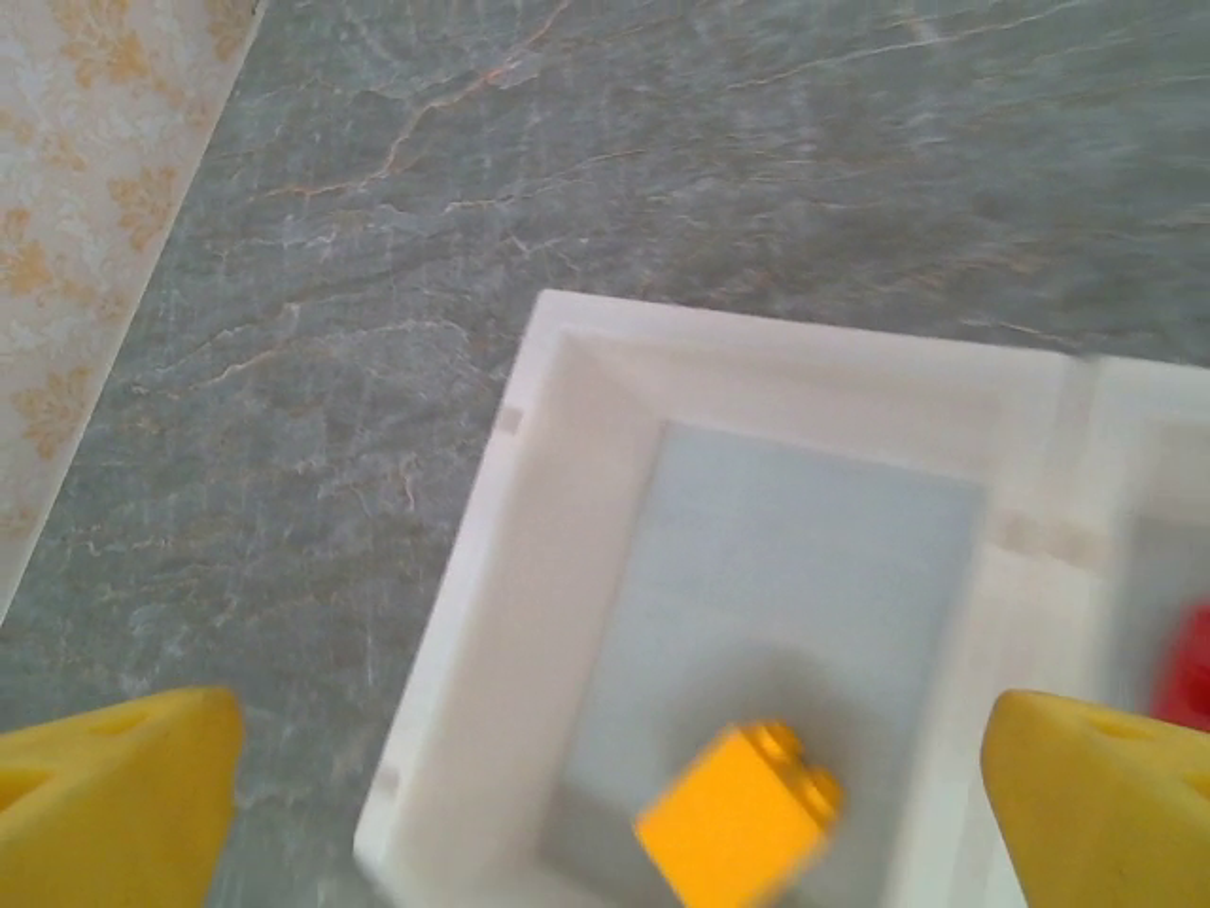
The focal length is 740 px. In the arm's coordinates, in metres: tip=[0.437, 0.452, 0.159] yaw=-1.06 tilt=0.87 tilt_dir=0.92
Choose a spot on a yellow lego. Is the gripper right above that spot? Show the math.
Yellow lego: at (742, 821)
Where the gripper would land: (817, 710)
Error right in the picture ≈ -0.014 m
Error up in the picture ≈ -0.024 m
Picture right, in the arm's axes = (cos(yaw), sin(yaw)) = (cos(-1.06), sin(-1.06)) = (0.489, -0.872)
Picture up, in the arm's axes = (-sin(yaw), cos(yaw)) = (0.872, 0.489)
Move = error right × picture right + error up × picture up = -0.014 × (0.489, -0.872) + (-0.024) × (0.872, 0.489) = (-0.028, 0.000) m
Target = tip + move = (0.437, 0.452) + (-0.028, 0.000) = (0.409, 0.452) m
Length of the move = √((-0.028)² + 0.000²) = 0.028 m
Lined up (within 0.02 m)? 0.028 ≥ 0.02, so no
